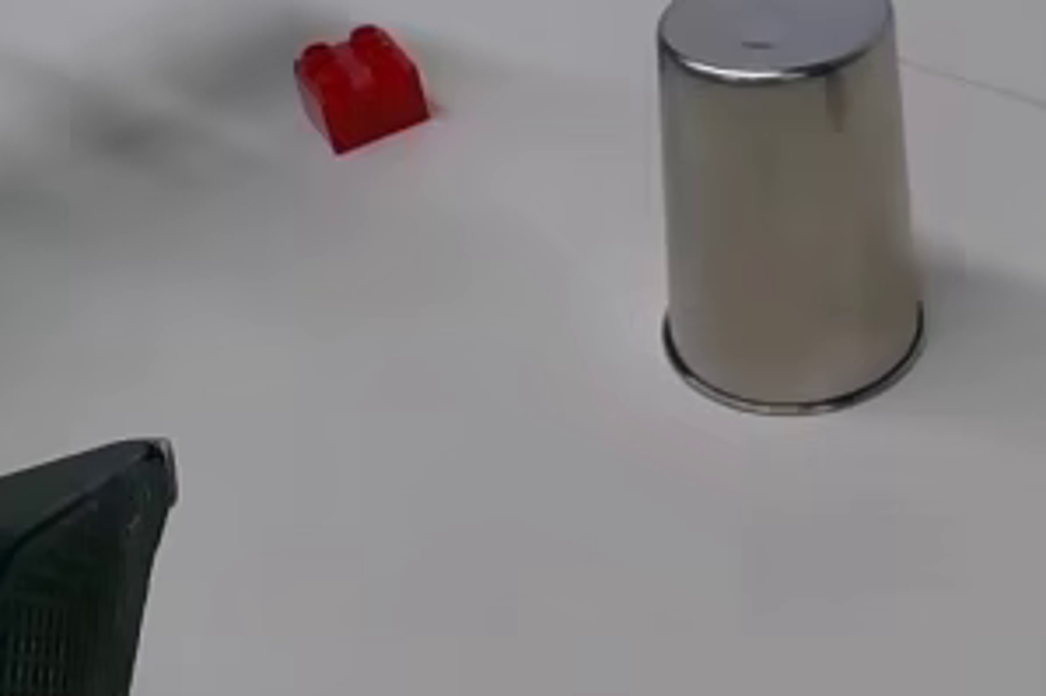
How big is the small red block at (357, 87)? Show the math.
Real span ≈ 3.3 cm
Edge pixels: (310, 107), (414, 65)
Span in the image = √((414 - 310)² + (107 - 65)²) = 112 px
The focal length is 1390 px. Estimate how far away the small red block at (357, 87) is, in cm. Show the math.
Depth = focal length · real span / span in the image = 1390 · 3.3 / 112 = 41.0 cm
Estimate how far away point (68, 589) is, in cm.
8.1
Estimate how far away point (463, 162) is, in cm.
39.7
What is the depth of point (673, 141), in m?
0.28
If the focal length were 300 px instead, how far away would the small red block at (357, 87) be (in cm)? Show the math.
Depth = focal length · real span / span in the image = 300 · 3.3 / 112 = 8.8 cm
